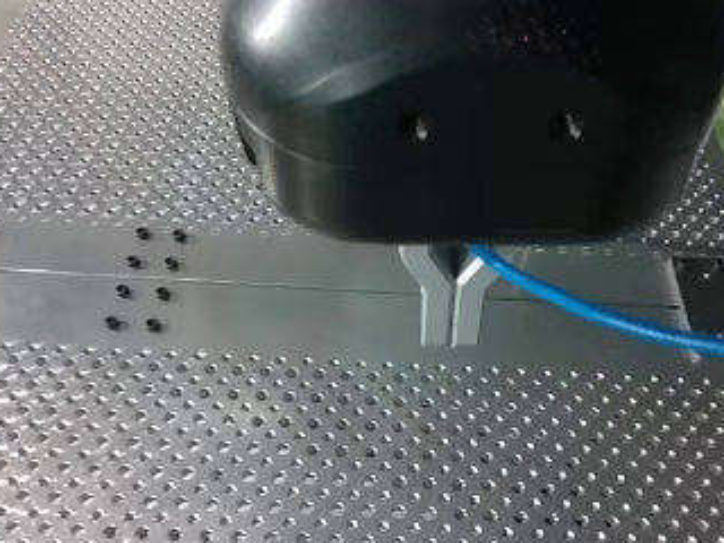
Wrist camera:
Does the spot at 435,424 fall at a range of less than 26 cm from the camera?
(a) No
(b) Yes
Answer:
(a)
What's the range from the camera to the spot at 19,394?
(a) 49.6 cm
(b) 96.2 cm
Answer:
(a)
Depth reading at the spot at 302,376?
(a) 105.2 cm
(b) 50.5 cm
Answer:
(b)
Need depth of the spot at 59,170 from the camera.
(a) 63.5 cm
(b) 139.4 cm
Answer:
(a)
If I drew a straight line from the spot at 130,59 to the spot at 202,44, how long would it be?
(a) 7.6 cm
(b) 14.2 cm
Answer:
(a)
